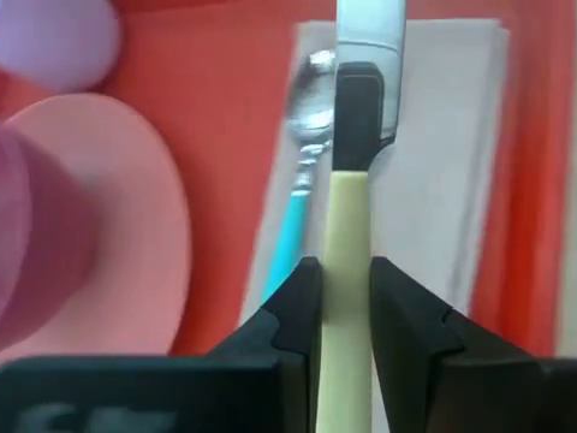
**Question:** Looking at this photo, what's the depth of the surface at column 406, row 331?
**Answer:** 7.1 cm

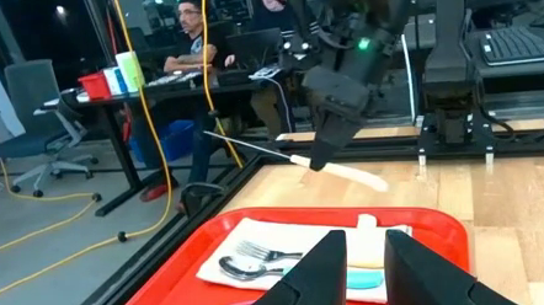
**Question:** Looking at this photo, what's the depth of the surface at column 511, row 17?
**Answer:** 305.2 cm

